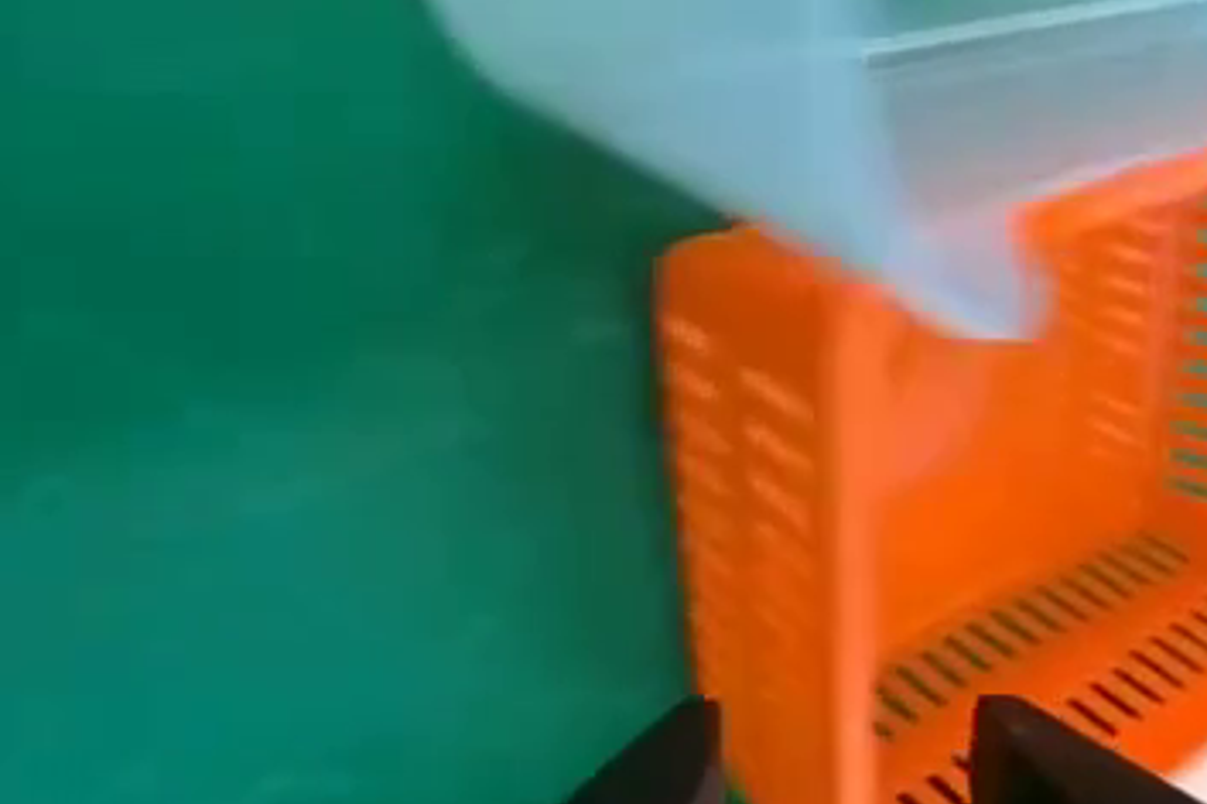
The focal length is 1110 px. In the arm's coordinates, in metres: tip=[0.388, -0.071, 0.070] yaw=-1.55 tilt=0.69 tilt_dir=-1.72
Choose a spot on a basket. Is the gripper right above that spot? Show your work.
Basket: pixel (1078, 521)
Spot straight below the gripper: (500, 514)
Offset right in the image ≈ 0.130 m
Offset up in the image ≈ -0.036 m
Image right, in the arm's axes = (cos(yaw), sin(yaw)) = (cos(-1.55), sin(-1.55)) = (0.021, -1.000)
Image up, in the arm's axes = (-sin(yaw), cos(yaw)) = (1.000, 0.021)
Move = offset right × image right + offset up × image up = 0.130 × (0.021, -1.000) + (-0.036) × (1.000, 0.021) = (-0.033, -0.131) m
Target = tip + move = (0.388, -0.071) + (-0.033, -0.131) = (0.355, -0.202) m
Length of the move = √((-0.033)² + (-0.131)²) = 0.135 m
Lined up (within 0.02 m)? 0.135 ≥ 0.02, so no
